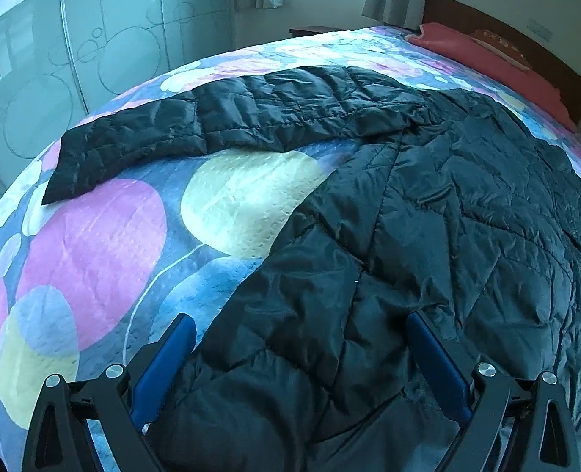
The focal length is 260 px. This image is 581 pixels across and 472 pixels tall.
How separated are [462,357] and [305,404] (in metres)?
0.06

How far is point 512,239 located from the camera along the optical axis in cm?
12.2

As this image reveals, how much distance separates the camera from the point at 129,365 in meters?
0.07

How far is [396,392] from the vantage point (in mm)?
75

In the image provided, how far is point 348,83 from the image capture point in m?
0.24

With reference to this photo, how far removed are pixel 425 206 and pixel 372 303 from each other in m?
0.08

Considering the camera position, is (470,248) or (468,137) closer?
(470,248)

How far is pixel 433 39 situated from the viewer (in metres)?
0.88

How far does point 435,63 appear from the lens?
0.61m

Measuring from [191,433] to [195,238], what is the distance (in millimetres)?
110

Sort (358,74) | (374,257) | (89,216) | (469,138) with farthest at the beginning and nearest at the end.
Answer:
1. (358,74)
2. (469,138)
3. (89,216)
4. (374,257)

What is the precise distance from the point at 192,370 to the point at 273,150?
167 mm

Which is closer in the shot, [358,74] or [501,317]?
[501,317]

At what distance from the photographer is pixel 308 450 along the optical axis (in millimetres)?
64

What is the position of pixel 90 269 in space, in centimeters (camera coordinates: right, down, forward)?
(-13.1, 2.1, 13.1)

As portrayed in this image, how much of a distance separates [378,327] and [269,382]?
4.5 centimetres

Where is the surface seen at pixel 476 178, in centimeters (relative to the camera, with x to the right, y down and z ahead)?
(14.1, -4.5, 15.7)

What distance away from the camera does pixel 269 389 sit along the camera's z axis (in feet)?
0.25

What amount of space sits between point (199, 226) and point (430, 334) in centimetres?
13.9

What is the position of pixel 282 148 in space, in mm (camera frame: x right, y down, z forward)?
(-6, -70, 199)

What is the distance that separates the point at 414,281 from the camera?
4.13 inches

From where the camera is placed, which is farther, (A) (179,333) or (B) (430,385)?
(A) (179,333)

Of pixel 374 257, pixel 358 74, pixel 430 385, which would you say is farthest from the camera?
pixel 358 74
